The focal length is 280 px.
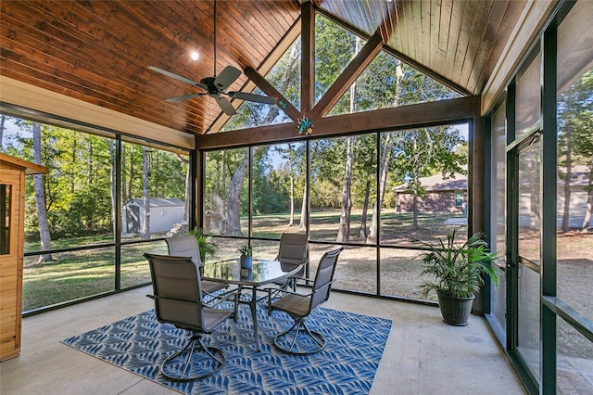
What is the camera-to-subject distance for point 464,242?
13.7 ft

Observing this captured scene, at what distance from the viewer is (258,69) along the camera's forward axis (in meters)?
5.73

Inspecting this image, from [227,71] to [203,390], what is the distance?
296 centimetres

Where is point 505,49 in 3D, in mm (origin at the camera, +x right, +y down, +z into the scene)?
(2038, -1442, 2779)

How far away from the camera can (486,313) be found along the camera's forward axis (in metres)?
3.91

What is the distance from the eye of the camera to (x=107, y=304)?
440cm

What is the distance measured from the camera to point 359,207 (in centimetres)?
664

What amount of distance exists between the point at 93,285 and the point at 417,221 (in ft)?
20.7

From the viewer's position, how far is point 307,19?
523 cm

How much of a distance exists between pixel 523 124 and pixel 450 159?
267 centimetres

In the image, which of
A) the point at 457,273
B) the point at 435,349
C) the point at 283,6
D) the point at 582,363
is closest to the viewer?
the point at 582,363

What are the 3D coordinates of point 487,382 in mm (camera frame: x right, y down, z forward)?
(1655, 1599, 2465)

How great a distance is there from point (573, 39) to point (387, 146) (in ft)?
14.4

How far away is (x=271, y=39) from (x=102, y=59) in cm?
282

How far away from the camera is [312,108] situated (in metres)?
5.19

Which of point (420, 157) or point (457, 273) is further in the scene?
point (420, 157)

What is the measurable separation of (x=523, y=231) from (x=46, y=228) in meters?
6.49

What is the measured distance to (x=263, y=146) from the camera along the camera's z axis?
587 cm

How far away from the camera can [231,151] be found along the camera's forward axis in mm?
6664

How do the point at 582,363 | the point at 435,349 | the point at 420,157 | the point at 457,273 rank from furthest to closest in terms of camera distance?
the point at 420,157 > the point at 457,273 > the point at 435,349 > the point at 582,363

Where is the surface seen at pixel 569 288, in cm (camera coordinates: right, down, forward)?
(173, 58, 181)

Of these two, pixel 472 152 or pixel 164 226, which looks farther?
pixel 164 226

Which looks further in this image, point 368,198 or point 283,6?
point 368,198
